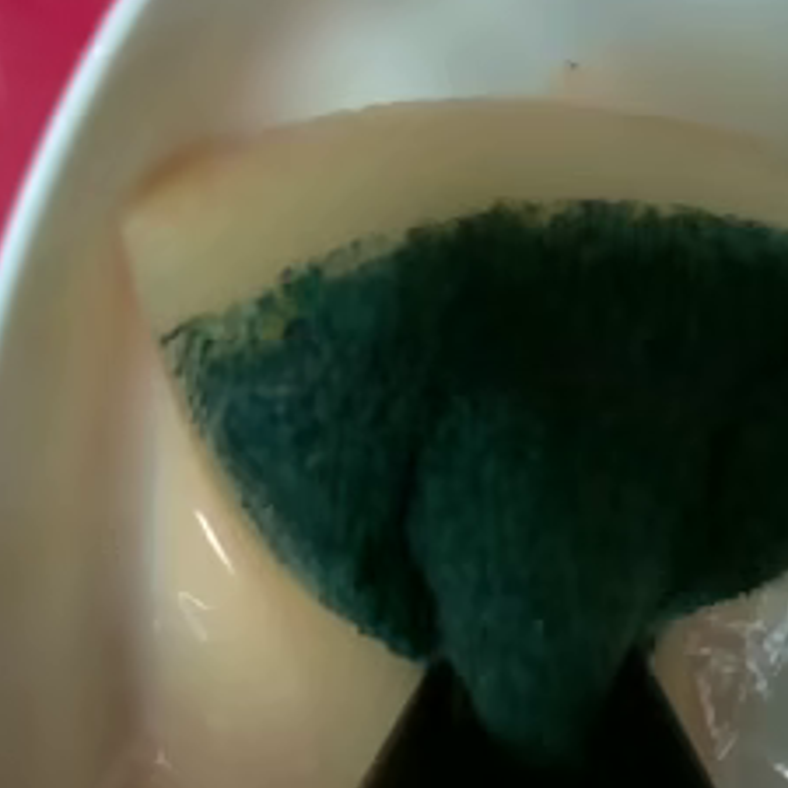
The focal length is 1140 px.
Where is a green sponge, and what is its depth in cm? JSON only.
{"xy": [555, 404], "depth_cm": 8.0}
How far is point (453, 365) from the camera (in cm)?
8.0
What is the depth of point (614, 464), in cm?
8.1
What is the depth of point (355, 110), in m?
0.094
